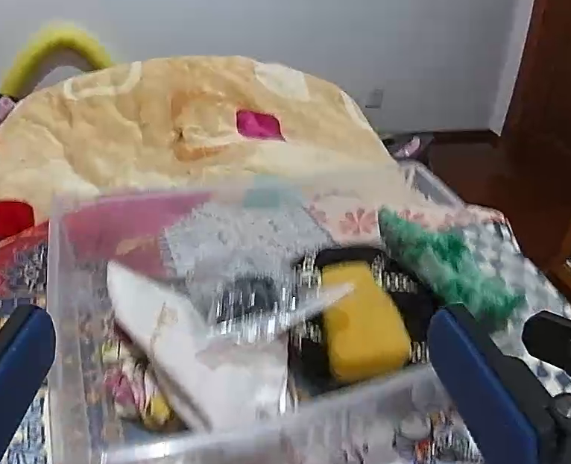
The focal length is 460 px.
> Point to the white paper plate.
Not in the image.
> How much distance lies between the spot at pixel (211, 7) and the spot at pixel (279, 433), point to point? Measure in m.
1.55 m.
> Which has the larger distance to the camera, the spot at pixel (206, 32) or the pale orange blanket @ (167, 122)?
The spot at pixel (206, 32).
